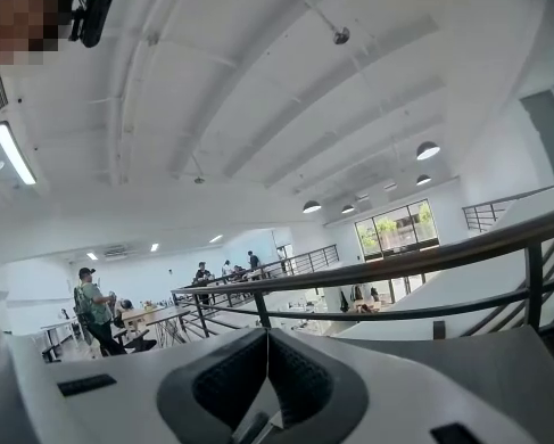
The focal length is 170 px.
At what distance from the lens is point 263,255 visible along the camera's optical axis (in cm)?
592.6

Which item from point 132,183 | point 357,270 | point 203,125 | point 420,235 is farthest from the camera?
point 420,235

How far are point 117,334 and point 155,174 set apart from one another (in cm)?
349.2

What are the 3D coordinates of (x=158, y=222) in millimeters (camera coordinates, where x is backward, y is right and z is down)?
(-3537, -2744, -49)

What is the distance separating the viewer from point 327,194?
6.872 meters

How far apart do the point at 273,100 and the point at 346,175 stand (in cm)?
421.4

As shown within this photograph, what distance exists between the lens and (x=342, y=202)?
6.892 meters

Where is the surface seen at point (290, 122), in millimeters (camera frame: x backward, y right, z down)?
(-3407, 292, -2076)

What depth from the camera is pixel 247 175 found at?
5295 mm

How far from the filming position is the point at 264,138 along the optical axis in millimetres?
3870

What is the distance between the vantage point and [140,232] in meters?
3.226

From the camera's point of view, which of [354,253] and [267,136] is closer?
[267,136]

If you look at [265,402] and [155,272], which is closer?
[265,402]

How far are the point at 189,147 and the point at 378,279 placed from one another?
3822 mm

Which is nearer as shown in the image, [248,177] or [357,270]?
[357,270]

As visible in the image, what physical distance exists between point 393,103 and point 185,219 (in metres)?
5.628

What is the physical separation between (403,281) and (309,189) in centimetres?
613.3

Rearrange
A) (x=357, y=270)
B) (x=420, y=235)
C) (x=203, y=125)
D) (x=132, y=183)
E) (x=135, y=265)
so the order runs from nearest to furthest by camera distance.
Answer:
1. (x=357, y=270)
2. (x=203, y=125)
3. (x=132, y=183)
4. (x=135, y=265)
5. (x=420, y=235)

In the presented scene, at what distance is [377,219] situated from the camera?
20.509ft

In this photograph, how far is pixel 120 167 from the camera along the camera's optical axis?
2578 mm

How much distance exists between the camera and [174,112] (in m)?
2.403

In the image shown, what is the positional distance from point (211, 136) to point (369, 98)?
3.459 metres

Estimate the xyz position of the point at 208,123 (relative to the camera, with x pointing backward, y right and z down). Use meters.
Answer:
(-2.724, -1.155, -1.738)
